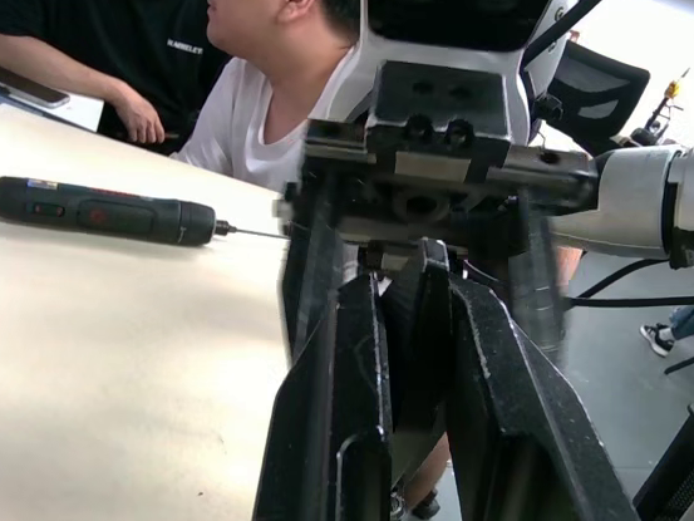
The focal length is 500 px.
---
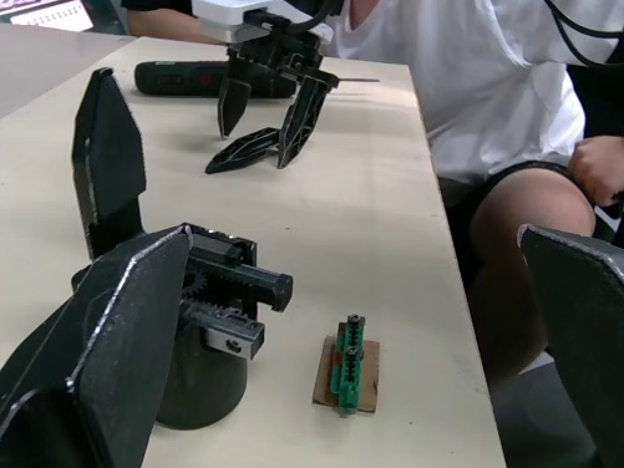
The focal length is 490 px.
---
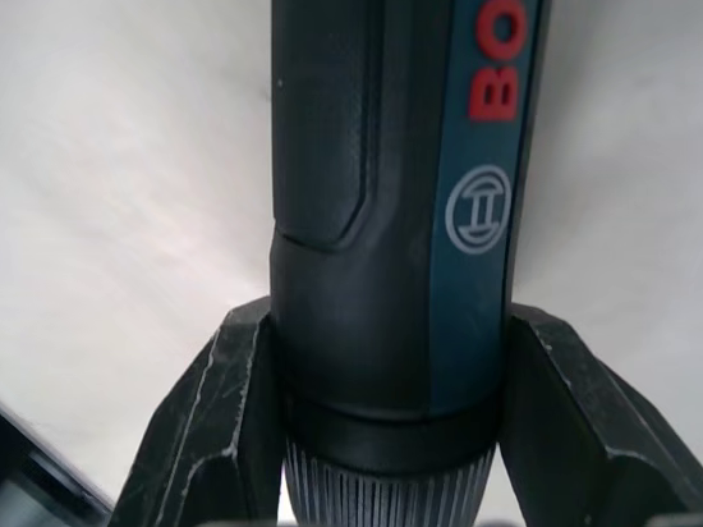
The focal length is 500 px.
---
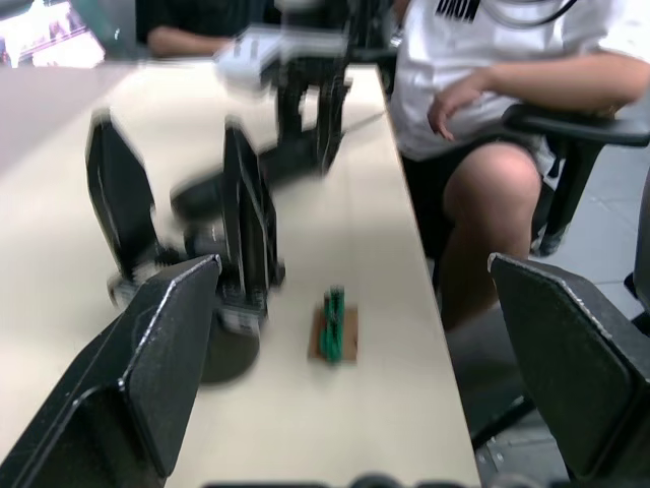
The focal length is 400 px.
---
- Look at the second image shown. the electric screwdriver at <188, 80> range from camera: 0.496 m
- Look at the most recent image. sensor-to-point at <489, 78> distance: 0.726 m
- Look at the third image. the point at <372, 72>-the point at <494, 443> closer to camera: The point at <372, 72>
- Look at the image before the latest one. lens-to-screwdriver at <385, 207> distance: 0.060 m
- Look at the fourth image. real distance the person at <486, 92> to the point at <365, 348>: 0.679 m
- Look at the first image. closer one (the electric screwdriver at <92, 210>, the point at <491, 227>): The point at <491, 227>
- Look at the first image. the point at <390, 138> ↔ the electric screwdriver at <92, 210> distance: 0.381 m
